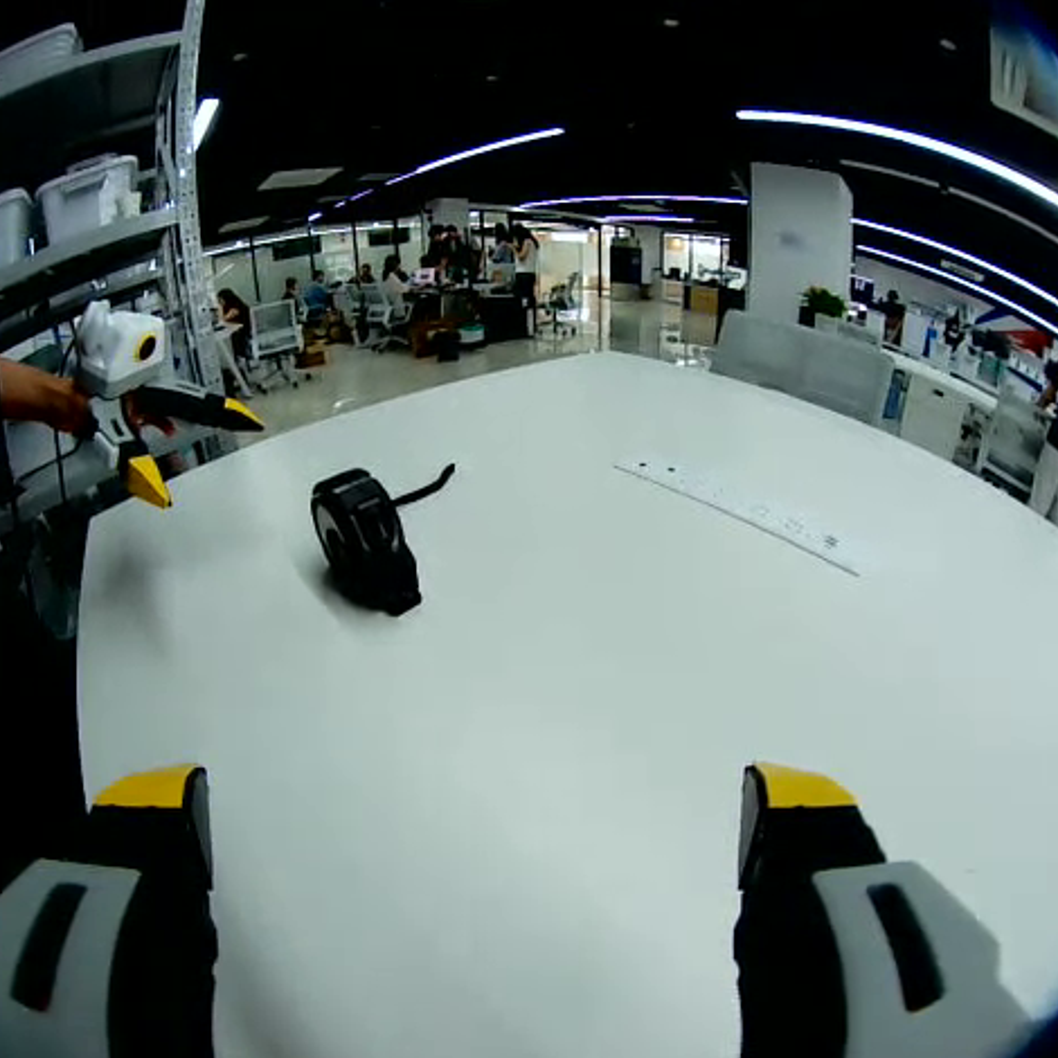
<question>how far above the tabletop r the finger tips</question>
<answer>10.2 cm</answer>
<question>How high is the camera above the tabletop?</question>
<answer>22.4 cm</answer>
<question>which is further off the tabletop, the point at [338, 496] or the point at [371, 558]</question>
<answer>the point at [338, 496]</answer>
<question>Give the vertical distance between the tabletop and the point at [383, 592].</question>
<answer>1.5 cm</answer>
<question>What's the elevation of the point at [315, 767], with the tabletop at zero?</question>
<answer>0.0 cm</answer>
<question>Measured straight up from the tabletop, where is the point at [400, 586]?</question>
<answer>1.7 cm</answer>
